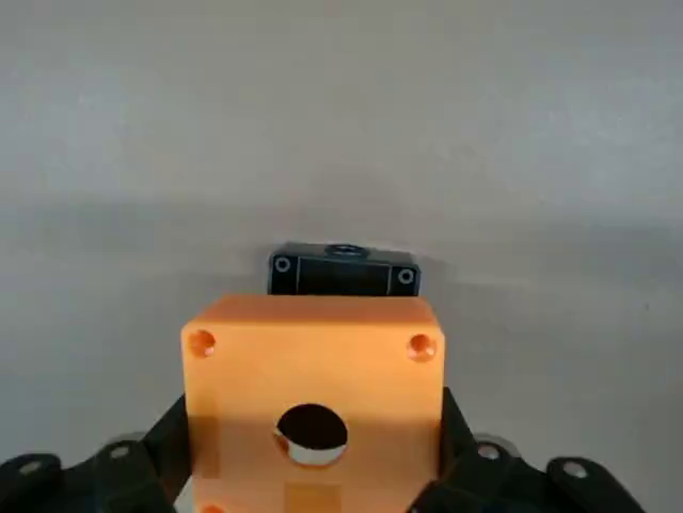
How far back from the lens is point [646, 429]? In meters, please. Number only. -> 0.229
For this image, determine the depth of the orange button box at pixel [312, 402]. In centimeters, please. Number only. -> 12.0
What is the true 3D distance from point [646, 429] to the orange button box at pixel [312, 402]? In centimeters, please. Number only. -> 21.6
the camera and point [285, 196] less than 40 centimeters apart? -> Yes.
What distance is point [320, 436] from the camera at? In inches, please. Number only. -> 5.1
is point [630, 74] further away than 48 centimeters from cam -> No.
